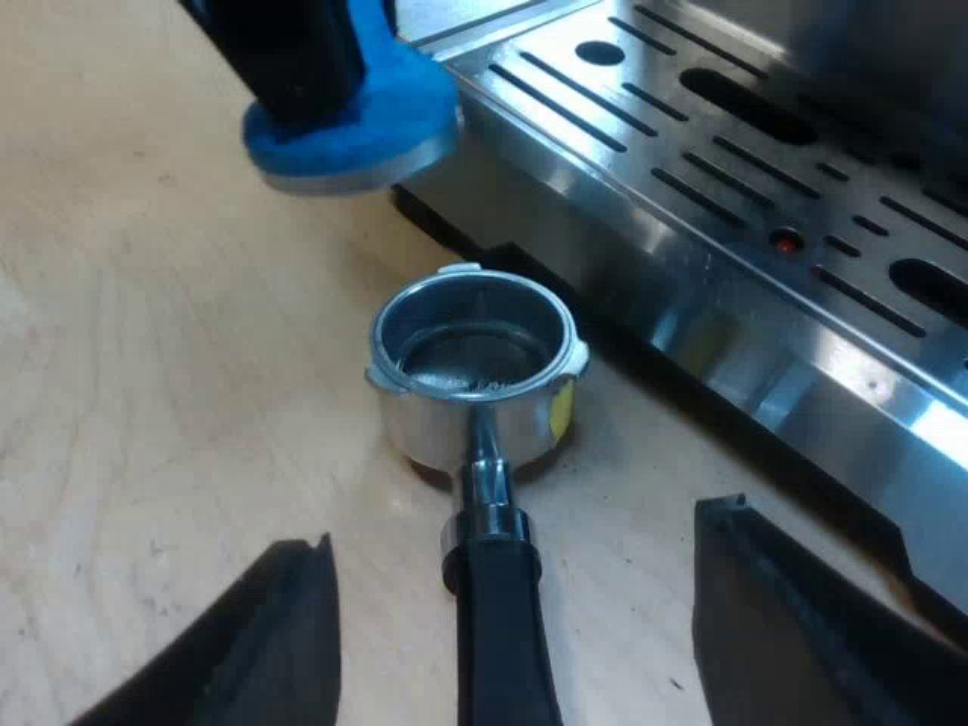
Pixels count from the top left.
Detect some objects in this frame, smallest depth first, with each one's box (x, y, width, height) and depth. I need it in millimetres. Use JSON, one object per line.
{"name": "silver portafilter", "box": [368, 265, 220, 461], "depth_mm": 284}
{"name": "stainless steel espresso machine", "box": [401, 0, 567, 613], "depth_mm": 292}

